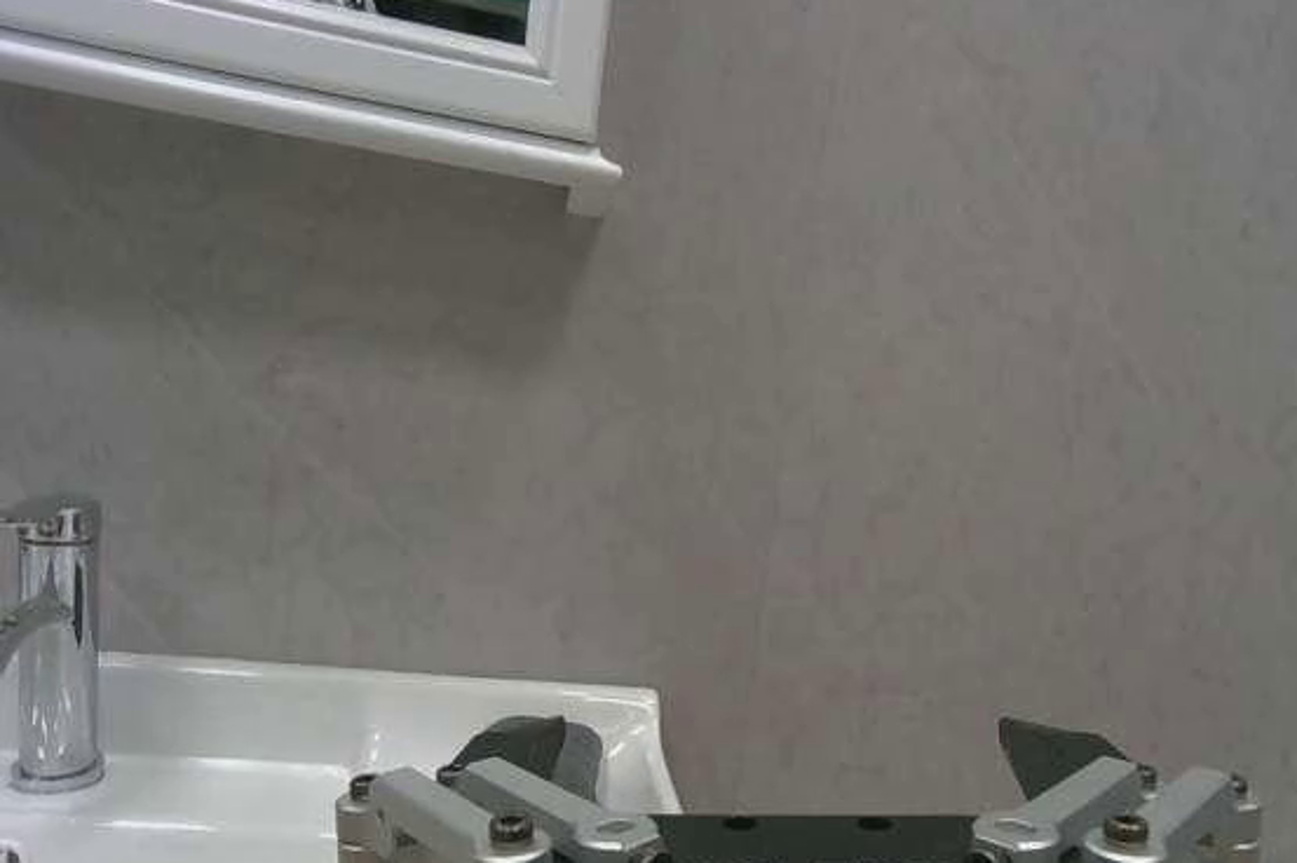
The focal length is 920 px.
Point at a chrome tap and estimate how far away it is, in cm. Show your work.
Position in the image: (55, 634)
Endpoints: (48, 498), (54, 791)
Apparent size = √((54 − 48)² + (791 − 498)²) = 293 px
Actual size ≈ 19.3 cm
Depth = focal length × actual size ÷ apparent size = 920 × 19.3 ÷ 293 = 60.6 cm
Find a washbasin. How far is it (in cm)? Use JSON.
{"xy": [259, 702], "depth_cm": 66.2}
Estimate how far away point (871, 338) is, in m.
0.744
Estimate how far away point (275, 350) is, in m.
0.649
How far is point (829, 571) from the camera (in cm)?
76.7
